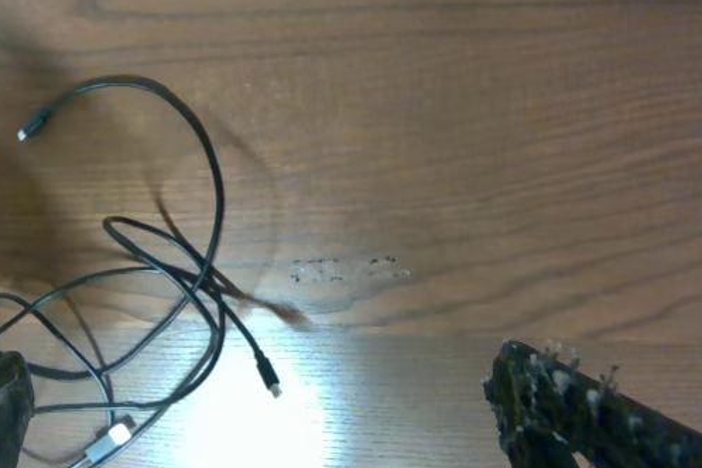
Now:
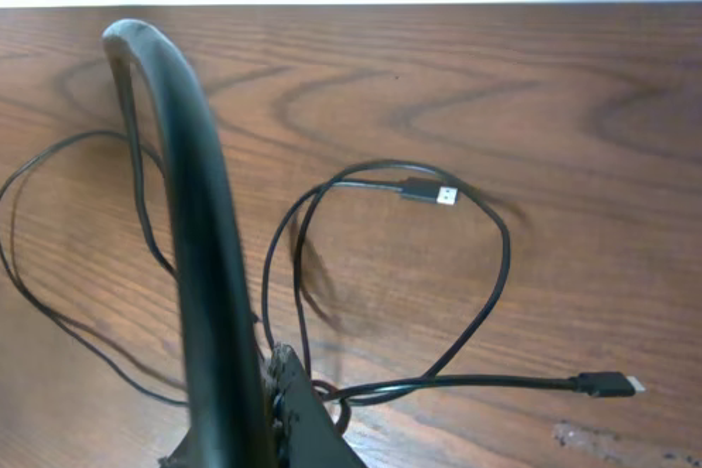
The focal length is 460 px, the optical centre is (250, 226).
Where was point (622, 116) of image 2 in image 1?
out of view
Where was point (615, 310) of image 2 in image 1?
[314, 146]
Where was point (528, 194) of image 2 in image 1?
[221, 52]
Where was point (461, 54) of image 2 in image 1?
out of view
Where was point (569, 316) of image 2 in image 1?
[280, 163]
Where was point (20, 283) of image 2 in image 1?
out of view
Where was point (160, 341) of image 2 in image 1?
out of view
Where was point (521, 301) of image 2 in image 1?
[239, 162]
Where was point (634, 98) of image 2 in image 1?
out of view
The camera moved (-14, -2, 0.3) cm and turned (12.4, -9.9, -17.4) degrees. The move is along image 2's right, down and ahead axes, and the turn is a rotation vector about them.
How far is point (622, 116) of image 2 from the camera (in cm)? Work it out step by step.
Same point in image 1: out of view, so can't triangulate
Depth by eye ≈ 31.9 cm
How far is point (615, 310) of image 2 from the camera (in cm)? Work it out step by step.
Same point in image 1: (314, 146)
Lens distortion: small
With the camera's turn undone = (314, 146) rotated by (-12.4, 9.9, 17.4) degrees = (403, 280)
Disparity in x = 403 - 615 = -212 px
Pixels from centre = 403 - 250 = 153 px
Depth = (focal length × move right - pixels from centre × move ahead) / disparity = (460 × (-14) - 153 × 0.3) / (-212) = (-6440 - 45.9) / (-212) = -6485.9 / (-212) = 30.6 cm
